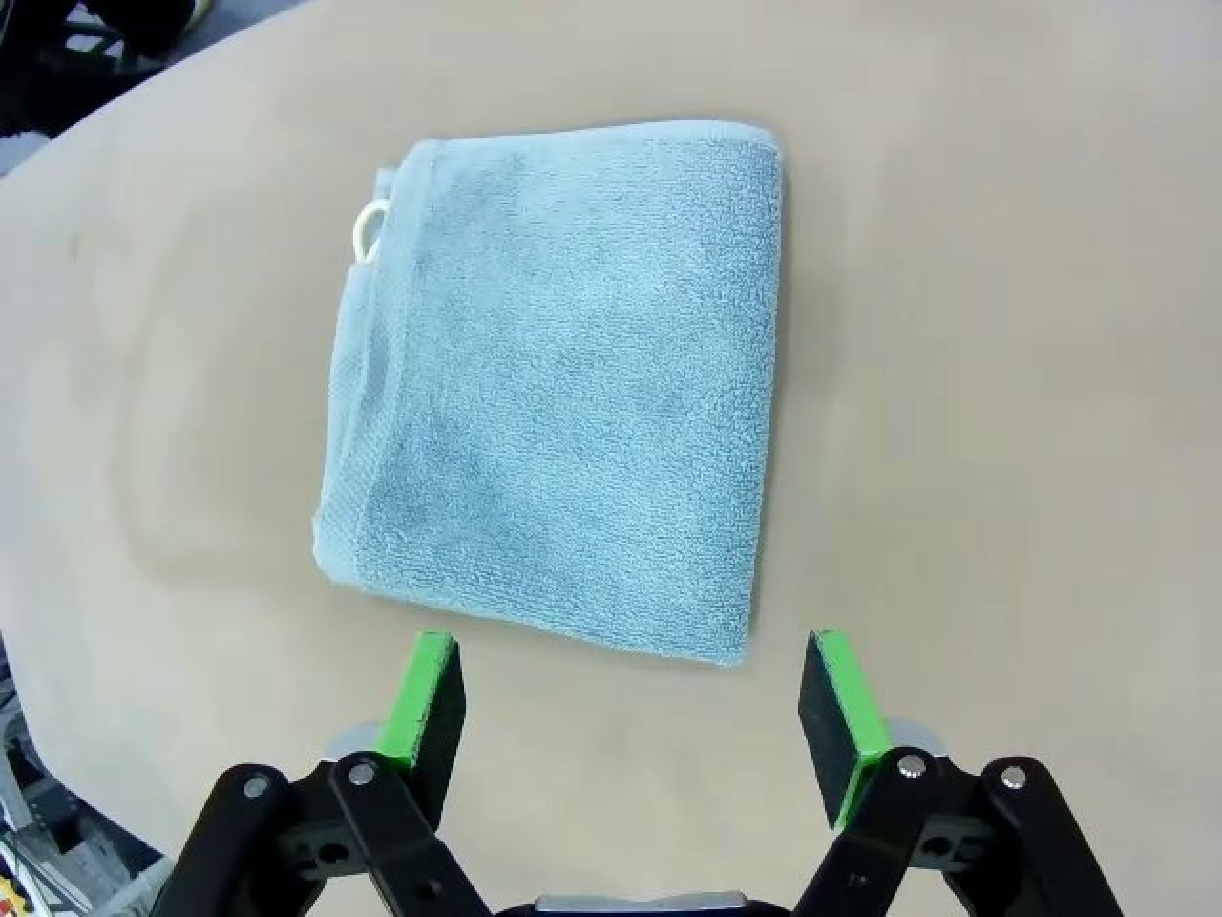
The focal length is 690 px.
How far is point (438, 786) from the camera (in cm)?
11.0
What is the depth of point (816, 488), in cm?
24.6
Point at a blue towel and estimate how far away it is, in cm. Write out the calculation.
Location: (558, 329)
Opposite edges: (526, 621), (578, 131)
Size in pixels = √((578 − 526)² + (621 − 131)²) = 493 px
Actual size ≈ 20.2 cm
Distance = focal length × actual size / size in pixels = 690 × 20.2 / 493 = 28.3 cm
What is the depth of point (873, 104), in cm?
21.7
